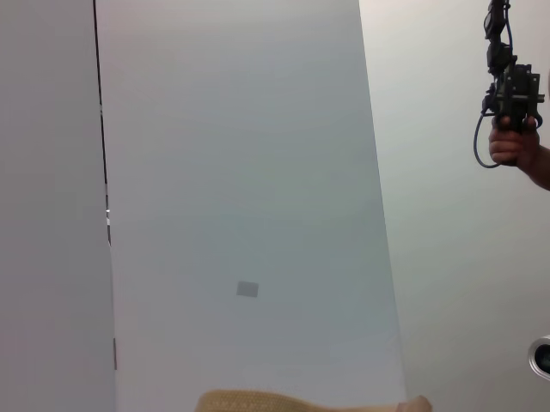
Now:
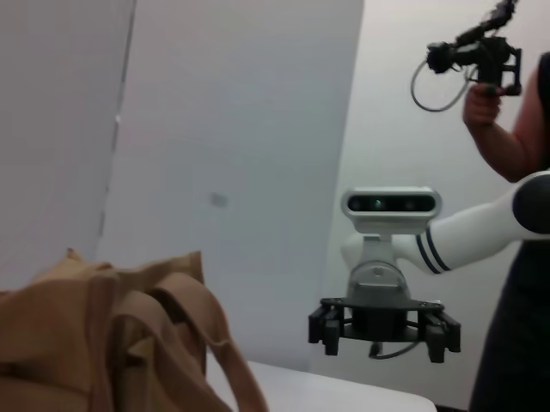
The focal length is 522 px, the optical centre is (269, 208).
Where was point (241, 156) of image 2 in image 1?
[264, 232]
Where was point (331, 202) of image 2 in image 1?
[386, 261]
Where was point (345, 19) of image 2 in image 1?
[345, 48]
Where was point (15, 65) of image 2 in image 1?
out of view
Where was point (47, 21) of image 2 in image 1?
out of view
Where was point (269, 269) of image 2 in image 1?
[332, 363]
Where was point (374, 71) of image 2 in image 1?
[372, 108]
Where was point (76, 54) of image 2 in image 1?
[43, 159]
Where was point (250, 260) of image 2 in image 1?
[305, 357]
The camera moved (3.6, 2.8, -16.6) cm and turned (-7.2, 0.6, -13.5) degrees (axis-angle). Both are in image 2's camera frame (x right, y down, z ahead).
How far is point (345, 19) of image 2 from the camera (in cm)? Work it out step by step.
In image 1: (345, 48)
Lens distortion: small
Without the rotation = (345, 48) rotated by (7.2, -0.6, 13.5) degrees = (388, -3)
Parallax in x = 388 − 345 = 43 px
Pixels from centre = 388 − 269 = 119 px
Depth = (focal length × move right − pixels from centre × move ahead) / parallax = (522 × 3.6 − 119 × (-16.6)) / 43 = (1879.2 − (-1975.4)) / 43 = 3854.6 / 43 = 89.6 cm
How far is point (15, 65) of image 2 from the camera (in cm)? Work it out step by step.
In image 1: out of view, so can't triangulate
Depth by eye ≈ 68.4 cm
